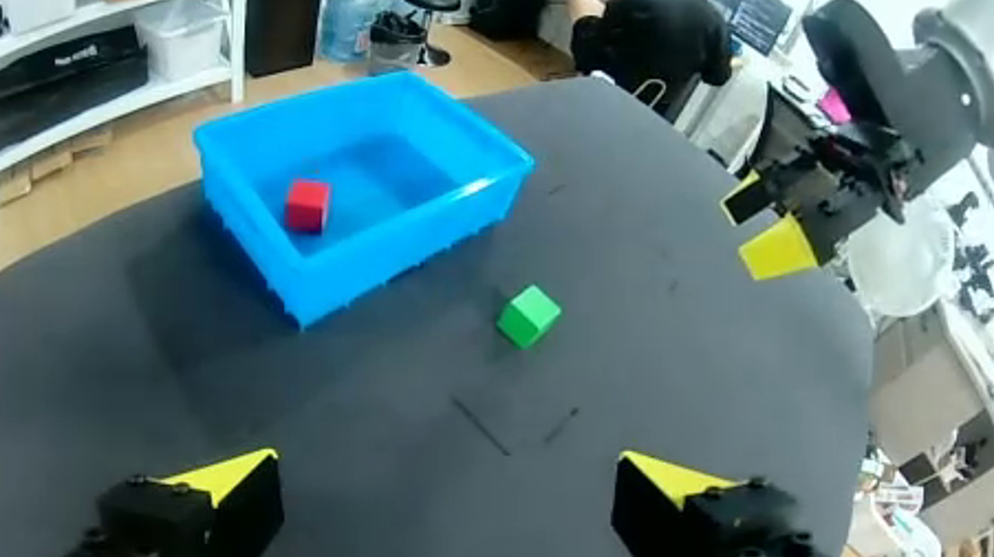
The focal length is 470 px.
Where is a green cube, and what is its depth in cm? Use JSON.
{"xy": [530, 313], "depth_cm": 32.3}
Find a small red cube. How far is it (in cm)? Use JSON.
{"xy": [305, 212], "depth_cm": 33.4}
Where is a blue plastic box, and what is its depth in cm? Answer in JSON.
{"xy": [422, 175], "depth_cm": 43.1}
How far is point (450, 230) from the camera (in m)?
0.36
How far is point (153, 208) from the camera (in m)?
0.33
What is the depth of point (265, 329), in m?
0.30
